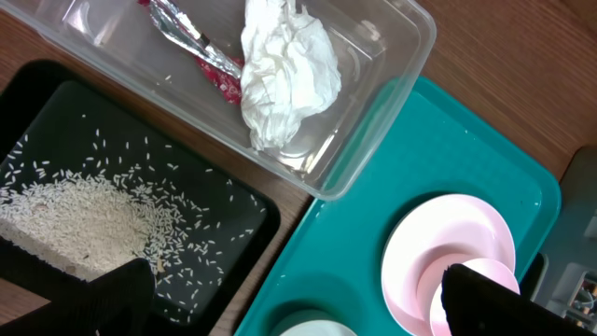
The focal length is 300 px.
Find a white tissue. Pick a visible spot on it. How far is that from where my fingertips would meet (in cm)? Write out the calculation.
Where the fingertips would meet: at (296, 276), depth ~ 9.5 cm
White tissue: at (291, 84), depth ~ 29.6 cm
Ahead = object depth - fingertip depth = 29.6 - 9.5 = 20.1 cm
Right of the fingertips ~ -0.7 cm
Down from the fingertips ~ -11.6 cm
Total distance = sqrt(ahead**2 + right**2 + down**2) = sqrt(20.1**2 + (-0.7)**2 + (-11.6)**2) = 23.2 cm
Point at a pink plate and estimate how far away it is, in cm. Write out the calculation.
Position in the image: (454, 224)
Edge pixels: (384, 300), (498, 213)
Span in the image = sqrt((498 - 384)**2 + (300 - 213)**2) = 143 px
Physical span ~ 18.4 cm
Distance from the camera = focal length * physical span / span in the image = 300 * 18.4 / 143 = 38.6 cm
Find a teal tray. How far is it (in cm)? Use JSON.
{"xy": [442, 155], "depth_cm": 38.5}
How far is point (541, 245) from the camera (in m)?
0.405
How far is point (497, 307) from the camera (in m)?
0.070
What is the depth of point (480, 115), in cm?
39.3
